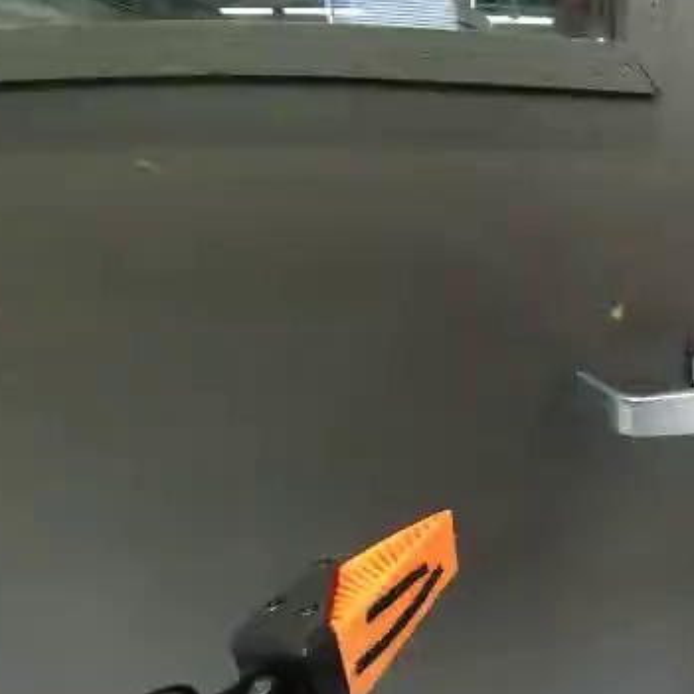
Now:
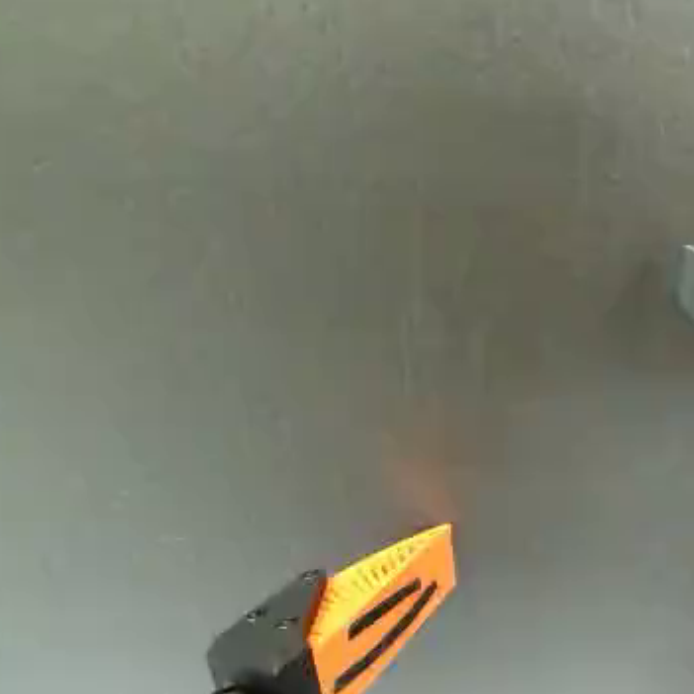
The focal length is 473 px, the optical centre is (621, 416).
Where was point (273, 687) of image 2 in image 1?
on the gripper
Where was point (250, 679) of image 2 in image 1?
on the gripper
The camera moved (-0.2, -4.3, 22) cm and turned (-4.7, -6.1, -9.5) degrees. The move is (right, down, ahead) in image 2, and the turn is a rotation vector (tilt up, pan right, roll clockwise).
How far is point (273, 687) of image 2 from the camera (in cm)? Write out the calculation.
Match in image 1: it moves with the camera, so can't triangulate
Depth by eye ~ 10.3 cm
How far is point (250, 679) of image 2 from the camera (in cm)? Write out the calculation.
Match in image 1: it moves with the camera, so can't triangulate
Depth by eye ~ 10.1 cm
